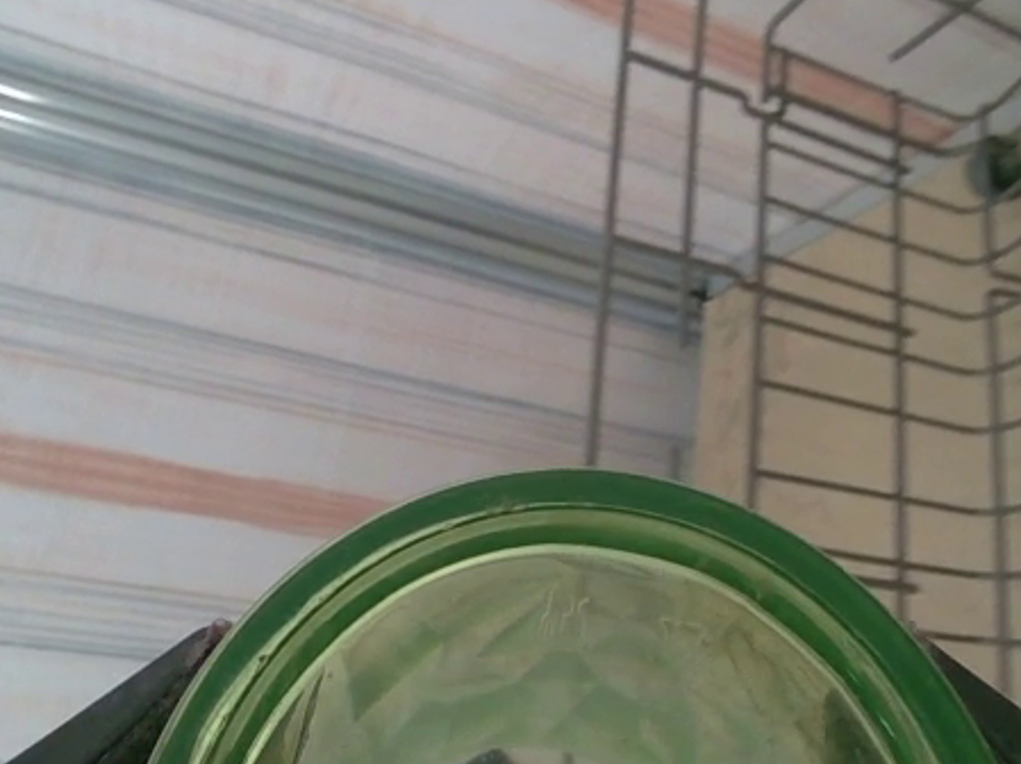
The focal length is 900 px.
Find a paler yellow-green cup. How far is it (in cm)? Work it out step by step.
Pixel: (742, 753)
Endpoints: (185, 700), (956, 700)
Apparent size = 956 - 185 = 771 px
Actual size ≈ 6.8 cm
Distance = focal length * actual size / apparent size = 900 * 6.8 / 771 = 7.9 cm
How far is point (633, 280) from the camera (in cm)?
80.7
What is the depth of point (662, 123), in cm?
60.9
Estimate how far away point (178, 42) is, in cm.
58.6
